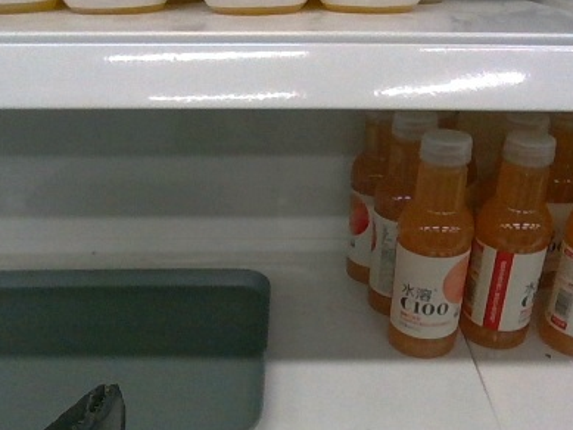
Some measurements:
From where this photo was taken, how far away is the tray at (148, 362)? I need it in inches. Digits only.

19.8

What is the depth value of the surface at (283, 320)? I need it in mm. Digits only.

569

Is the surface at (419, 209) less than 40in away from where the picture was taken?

yes

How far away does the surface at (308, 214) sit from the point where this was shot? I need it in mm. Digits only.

670

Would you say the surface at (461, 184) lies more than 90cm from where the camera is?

no

